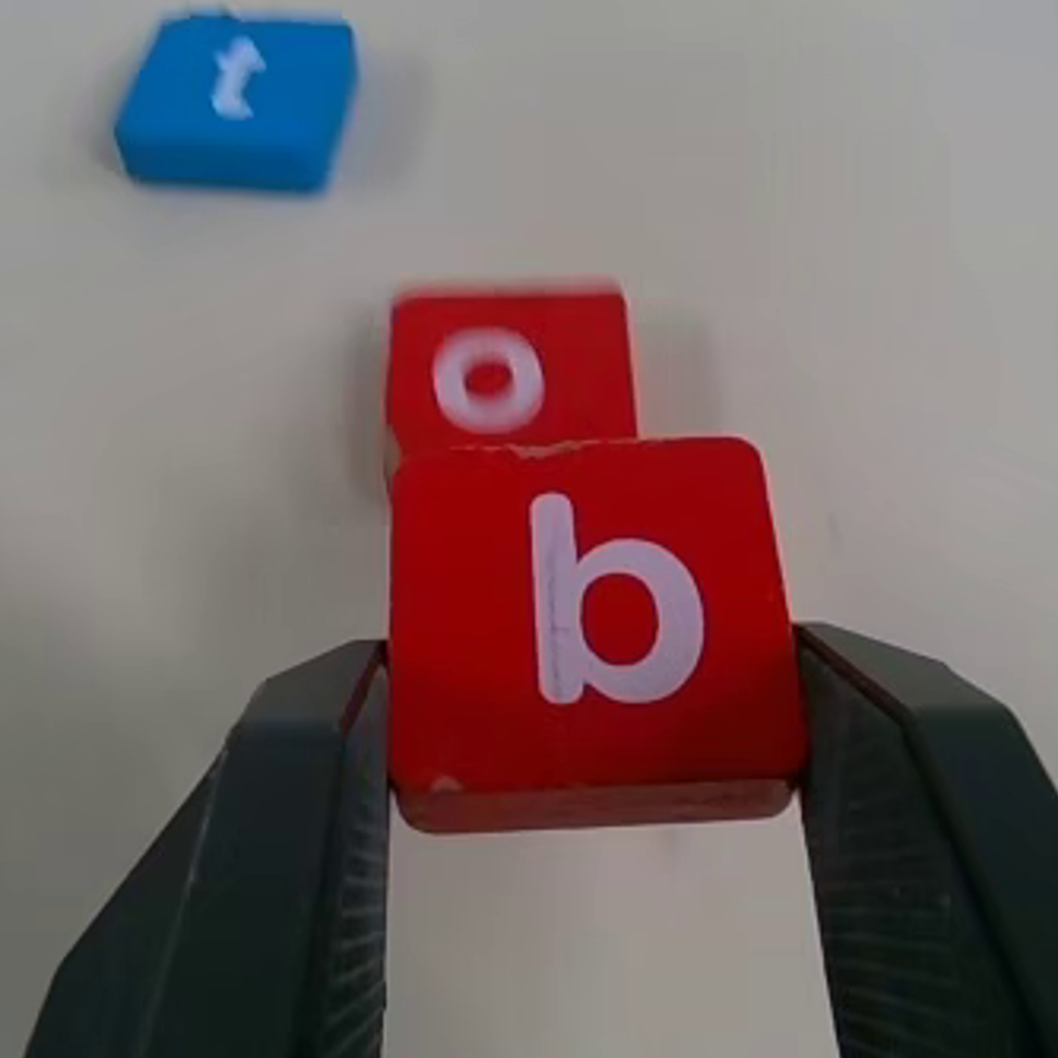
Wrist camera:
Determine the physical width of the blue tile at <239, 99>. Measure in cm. ~3.3 centimeters
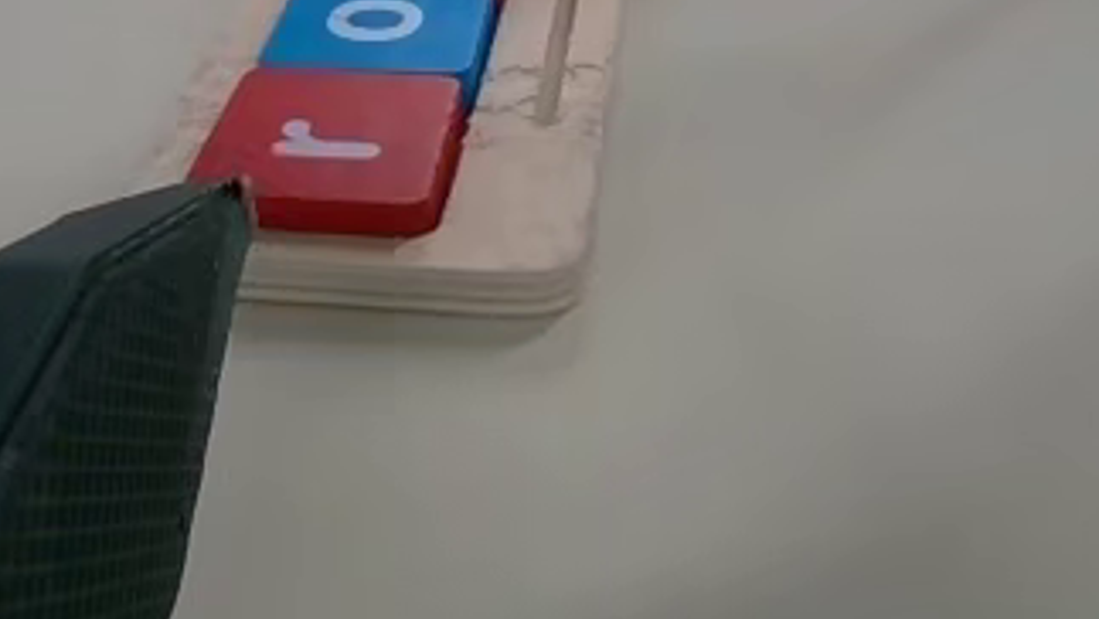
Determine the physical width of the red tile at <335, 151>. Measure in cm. ~3.1 centimeters
